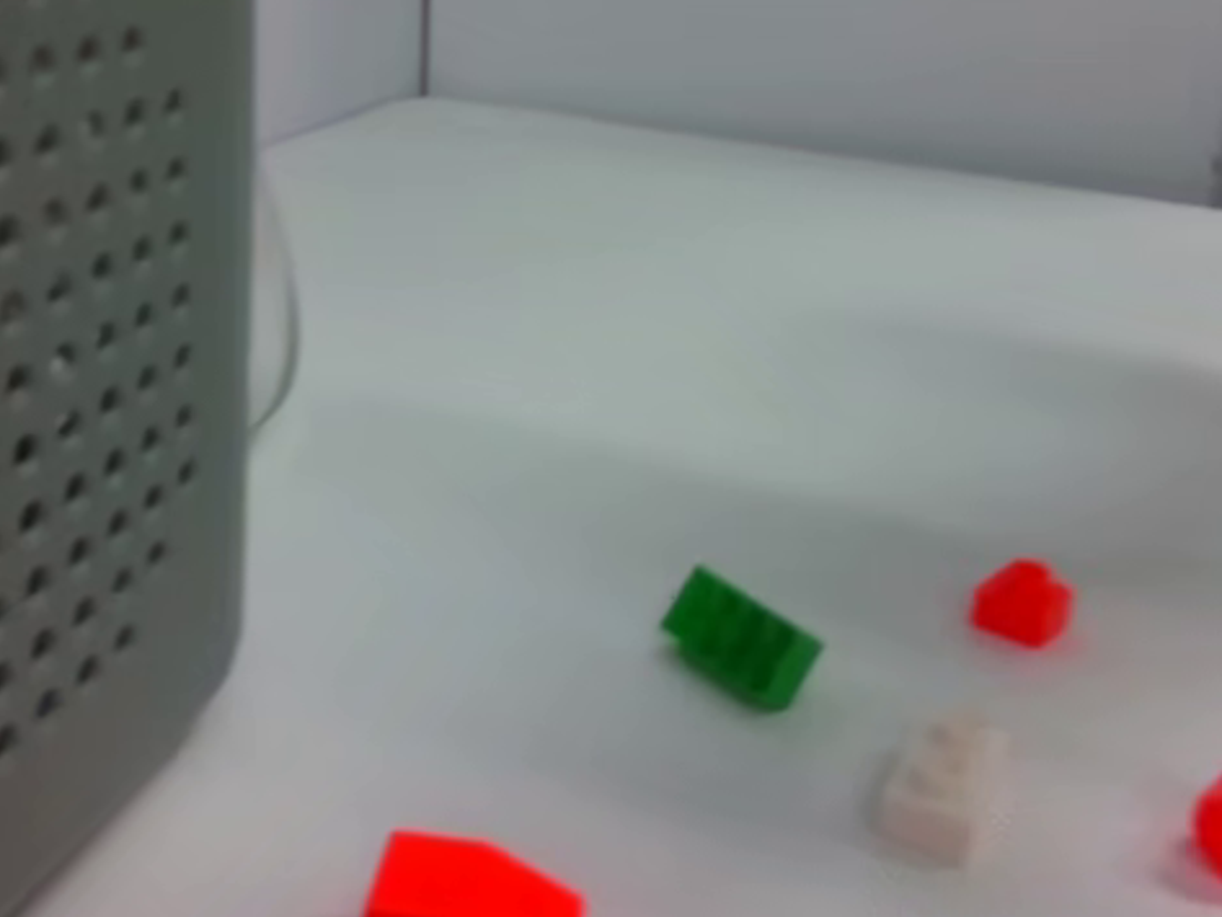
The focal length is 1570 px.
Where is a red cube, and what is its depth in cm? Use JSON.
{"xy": [1021, 605], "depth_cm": 34.2}
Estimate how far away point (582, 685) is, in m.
0.318
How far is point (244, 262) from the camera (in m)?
0.266
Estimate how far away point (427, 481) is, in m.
0.404
